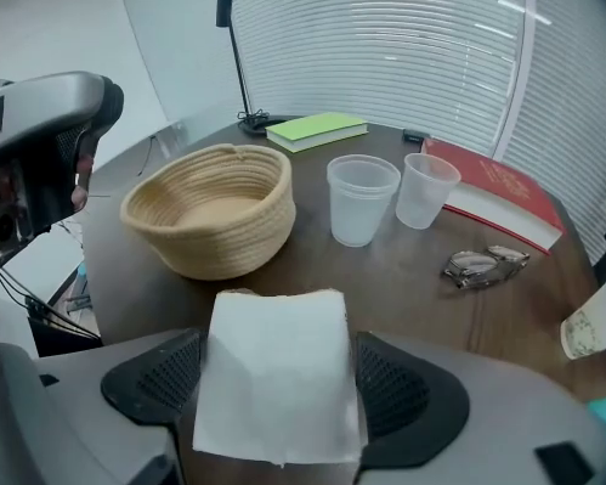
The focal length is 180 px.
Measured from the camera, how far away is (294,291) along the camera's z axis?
7.02 inches

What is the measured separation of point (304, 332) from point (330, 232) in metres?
0.151

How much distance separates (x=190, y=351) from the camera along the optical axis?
0.223ft

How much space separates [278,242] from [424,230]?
0.619ft

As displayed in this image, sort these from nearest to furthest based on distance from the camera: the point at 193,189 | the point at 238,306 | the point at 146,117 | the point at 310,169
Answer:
1. the point at 238,306
2. the point at 193,189
3. the point at 310,169
4. the point at 146,117

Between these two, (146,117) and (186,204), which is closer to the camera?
(186,204)

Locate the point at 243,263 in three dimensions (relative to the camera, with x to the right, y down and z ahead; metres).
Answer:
(-0.057, 0.020, 0.169)

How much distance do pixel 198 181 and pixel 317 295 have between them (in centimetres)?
23.9

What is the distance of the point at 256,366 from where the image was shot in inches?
3.08

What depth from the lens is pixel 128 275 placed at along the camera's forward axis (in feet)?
0.622

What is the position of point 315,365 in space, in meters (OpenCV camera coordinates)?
(0.007, 0.059, 0.079)

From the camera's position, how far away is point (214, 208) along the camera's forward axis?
254 millimetres

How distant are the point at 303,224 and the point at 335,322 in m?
0.156

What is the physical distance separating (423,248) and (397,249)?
35 millimetres

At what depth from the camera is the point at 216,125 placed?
0.999 m

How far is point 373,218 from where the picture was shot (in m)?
0.175

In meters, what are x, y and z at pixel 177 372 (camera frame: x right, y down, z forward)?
(-0.051, 0.055, 0.056)

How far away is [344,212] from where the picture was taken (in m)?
0.179

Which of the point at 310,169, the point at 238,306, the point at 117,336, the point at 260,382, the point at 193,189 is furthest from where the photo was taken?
the point at 310,169

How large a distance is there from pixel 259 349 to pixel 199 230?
0.295ft

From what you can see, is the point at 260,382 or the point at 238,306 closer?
the point at 260,382

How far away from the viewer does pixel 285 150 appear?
0.402 m

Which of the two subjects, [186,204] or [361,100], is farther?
[361,100]
